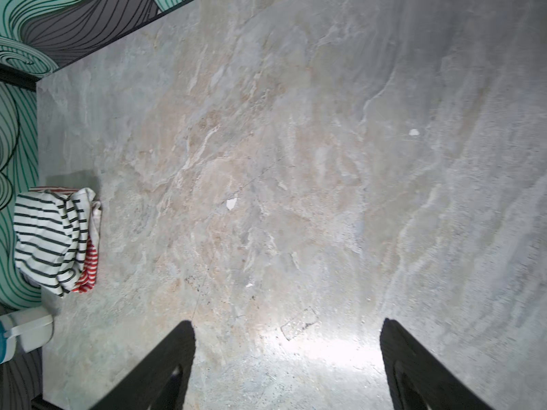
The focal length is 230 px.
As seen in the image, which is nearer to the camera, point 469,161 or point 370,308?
point 469,161

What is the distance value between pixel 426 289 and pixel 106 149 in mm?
575

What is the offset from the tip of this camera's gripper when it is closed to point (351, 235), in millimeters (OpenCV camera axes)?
(89, -16, 173)

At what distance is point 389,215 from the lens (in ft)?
0.818

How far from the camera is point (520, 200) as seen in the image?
20.1 cm

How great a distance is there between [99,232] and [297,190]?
1.395 ft

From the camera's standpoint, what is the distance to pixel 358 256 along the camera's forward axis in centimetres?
26.5

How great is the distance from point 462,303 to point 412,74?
0.751ft

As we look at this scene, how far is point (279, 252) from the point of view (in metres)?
0.309

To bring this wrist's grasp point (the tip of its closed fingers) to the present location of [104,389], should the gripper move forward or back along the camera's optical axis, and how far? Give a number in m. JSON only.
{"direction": "back", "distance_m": 0.030}

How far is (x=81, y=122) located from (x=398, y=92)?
0.605 meters

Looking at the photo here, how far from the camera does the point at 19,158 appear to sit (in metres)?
0.599

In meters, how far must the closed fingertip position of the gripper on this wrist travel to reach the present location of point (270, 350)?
0.259

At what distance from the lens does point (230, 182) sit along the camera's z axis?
13.49 inches

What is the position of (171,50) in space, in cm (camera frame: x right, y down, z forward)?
(-17.0, -24.3, 39.4)

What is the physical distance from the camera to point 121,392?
0.069 m

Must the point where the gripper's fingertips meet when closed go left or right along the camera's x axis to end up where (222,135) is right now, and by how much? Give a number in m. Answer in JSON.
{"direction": "left", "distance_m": 0.080}

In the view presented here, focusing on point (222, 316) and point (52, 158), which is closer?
point (222, 316)

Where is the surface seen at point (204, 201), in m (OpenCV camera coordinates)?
(-0.105, -0.005, 0.365)

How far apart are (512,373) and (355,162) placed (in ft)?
0.789

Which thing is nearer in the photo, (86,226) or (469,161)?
(469,161)

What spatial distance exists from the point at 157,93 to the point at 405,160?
0.405 meters

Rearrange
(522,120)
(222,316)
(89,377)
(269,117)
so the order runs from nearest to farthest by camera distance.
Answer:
1. (522,120)
2. (269,117)
3. (222,316)
4. (89,377)

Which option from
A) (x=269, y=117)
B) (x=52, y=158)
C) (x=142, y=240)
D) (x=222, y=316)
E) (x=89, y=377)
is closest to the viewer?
(x=269, y=117)

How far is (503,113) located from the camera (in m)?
0.206

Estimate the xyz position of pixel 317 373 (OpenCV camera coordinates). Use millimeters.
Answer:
(55, 197, 287)

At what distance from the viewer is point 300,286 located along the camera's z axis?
296 millimetres
